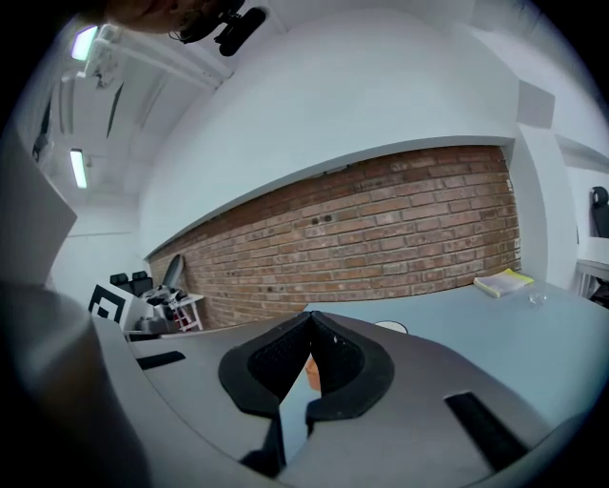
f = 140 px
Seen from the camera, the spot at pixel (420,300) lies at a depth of 0.522 m.
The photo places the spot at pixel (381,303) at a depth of 0.602 m.
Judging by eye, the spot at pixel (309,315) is 0.099 m from the camera.
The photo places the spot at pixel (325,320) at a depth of 0.092 m.
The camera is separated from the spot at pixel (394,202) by 0.584 m.
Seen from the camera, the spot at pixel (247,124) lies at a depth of 0.693 m.
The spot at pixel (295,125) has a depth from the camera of 0.583 m.
